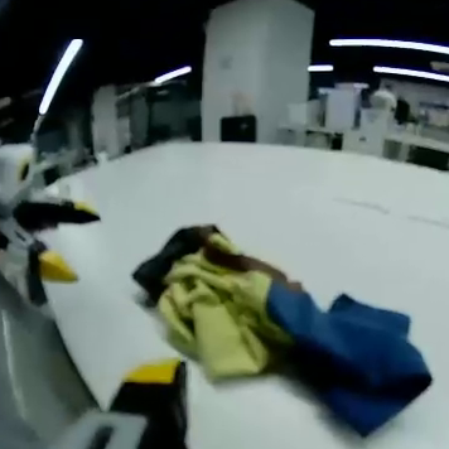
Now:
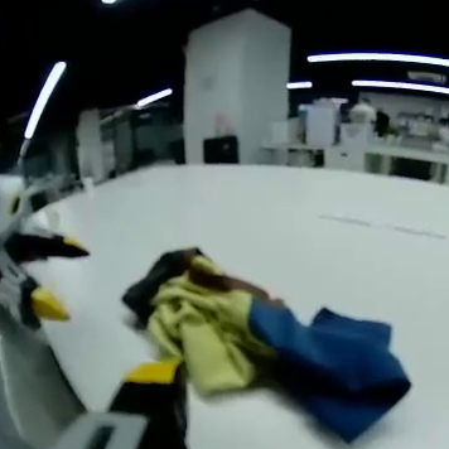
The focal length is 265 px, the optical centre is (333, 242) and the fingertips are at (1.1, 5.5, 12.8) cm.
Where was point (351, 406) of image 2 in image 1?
[369, 400]
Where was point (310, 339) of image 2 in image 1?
[329, 327]
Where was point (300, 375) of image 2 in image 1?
[317, 364]
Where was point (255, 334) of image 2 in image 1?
[271, 319]
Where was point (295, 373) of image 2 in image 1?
[312, 362]
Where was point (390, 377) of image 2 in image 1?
[411, 371]
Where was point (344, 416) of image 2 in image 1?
[362, 410]
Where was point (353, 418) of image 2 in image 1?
[371, 411]
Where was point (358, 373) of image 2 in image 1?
[379, 366]
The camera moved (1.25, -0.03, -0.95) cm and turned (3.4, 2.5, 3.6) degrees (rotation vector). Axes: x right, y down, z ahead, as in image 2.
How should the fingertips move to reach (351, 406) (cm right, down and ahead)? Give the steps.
Match in image 1: (369, 400)
Lens distortion: too large to triangulate
Depth by eye ~ 17.0 cm
Right of the camera ~ 1.3 cm
Down from the camera ~ 12.2 cm
Offset = (right, down, depth) - fingertips = (1.3, 12.2, 17.0) - (1.1, 5.5, 12.8) = (0.2, 6.7, 4.2) cm
If I closed now, would that point be between the fingertips? no
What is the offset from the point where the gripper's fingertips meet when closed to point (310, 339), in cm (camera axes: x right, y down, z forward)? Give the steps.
Match in image 1: (329, 327)
Lens distortion: too large to triangulate
Depth by eye ~ 20.5 cm
Right of the camera ~ -1.9 cm
Down from the camera ~ 7.9 cm
Offset = (right, down, depth) - fingertips = (-1.9, 7.9, 20.5) - (1.1, 5.5, 12.8) = (-3.0, 2.4, 7.7) cm
If I closed now, would that point be between the fingertips? no
